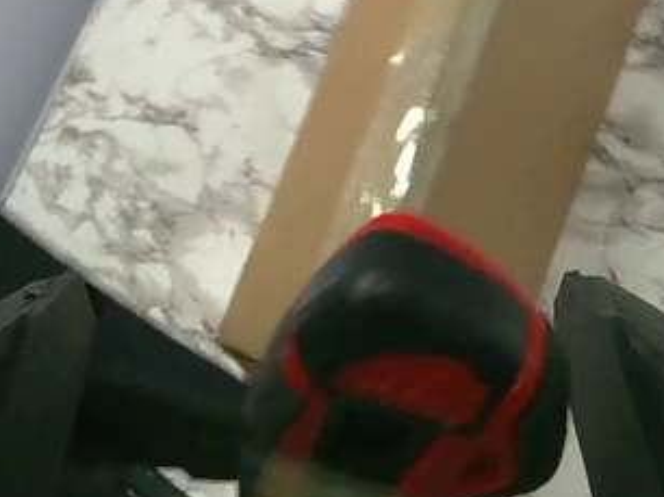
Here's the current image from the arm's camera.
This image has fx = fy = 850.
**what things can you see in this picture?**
a black and red object, a taped cardboard box, a marbled surface and dark gripper fingers at the sides.

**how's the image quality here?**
it's a bit soft and blurry, with bright glare reflecting off the tape.

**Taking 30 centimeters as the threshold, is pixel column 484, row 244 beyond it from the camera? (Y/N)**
Y

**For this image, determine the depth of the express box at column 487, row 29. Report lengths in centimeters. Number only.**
34.1

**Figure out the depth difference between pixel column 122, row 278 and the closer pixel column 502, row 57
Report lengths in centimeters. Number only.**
30.4

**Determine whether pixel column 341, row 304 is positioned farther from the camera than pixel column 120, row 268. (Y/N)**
N

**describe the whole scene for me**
a black and red object, maybe a tool, is held up close to the camera between two dark gripper fingers. behind it is a brown cardboard box with shiny clear tape along it, resting on a white and grey marble-patterned surface. there are dark areas past the surface's edge at the lower left.

